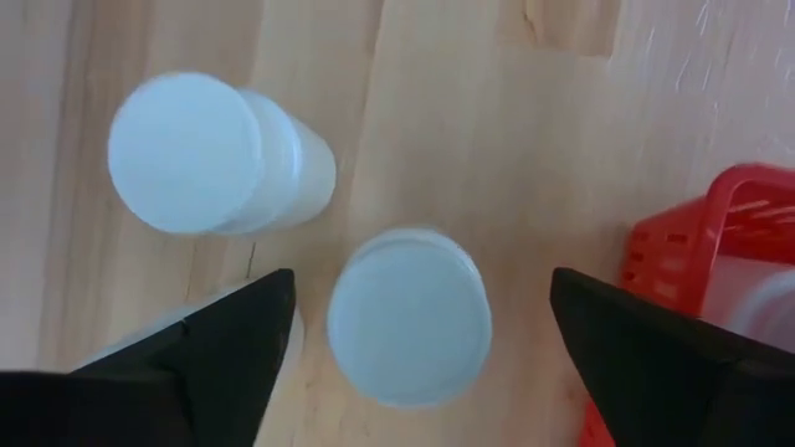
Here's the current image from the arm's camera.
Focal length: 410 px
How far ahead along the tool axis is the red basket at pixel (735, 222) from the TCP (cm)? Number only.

2.1

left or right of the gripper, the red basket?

right

